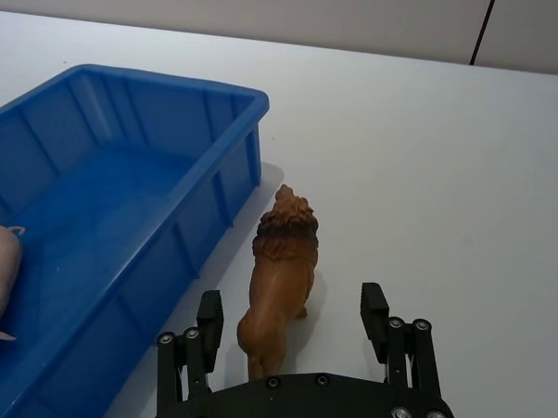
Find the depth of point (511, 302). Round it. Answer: 21 cm
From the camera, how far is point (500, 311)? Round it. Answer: 21 cm
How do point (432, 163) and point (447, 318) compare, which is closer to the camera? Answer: Point (447, 318)
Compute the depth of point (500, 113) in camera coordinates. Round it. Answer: 35 cm
